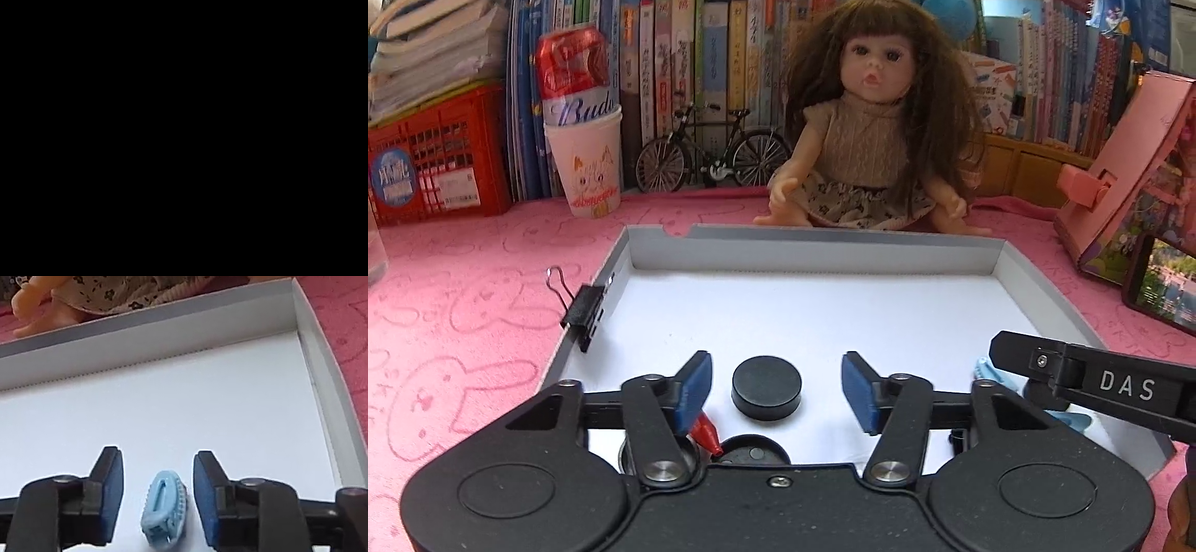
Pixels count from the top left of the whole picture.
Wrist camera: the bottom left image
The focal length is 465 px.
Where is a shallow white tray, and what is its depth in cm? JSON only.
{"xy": [335, 381], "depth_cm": 17.7}
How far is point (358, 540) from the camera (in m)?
0.069
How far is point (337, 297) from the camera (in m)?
0.288
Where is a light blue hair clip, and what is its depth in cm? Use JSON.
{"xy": [165, 508], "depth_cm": 17.4}
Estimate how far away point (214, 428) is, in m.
0.221
